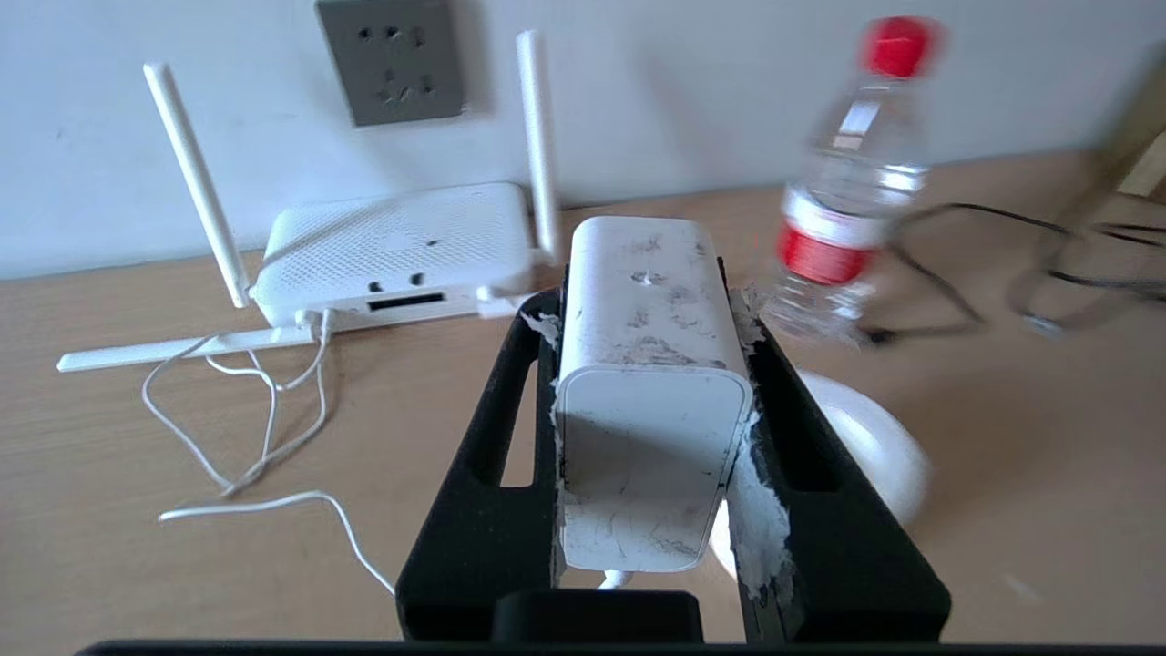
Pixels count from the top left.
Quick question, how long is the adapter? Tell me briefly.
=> About 6.8 cm, I think.
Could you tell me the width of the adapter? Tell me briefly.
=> Somewhere near 2.9 cm.
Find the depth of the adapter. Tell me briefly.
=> It's 8.5 cm away.
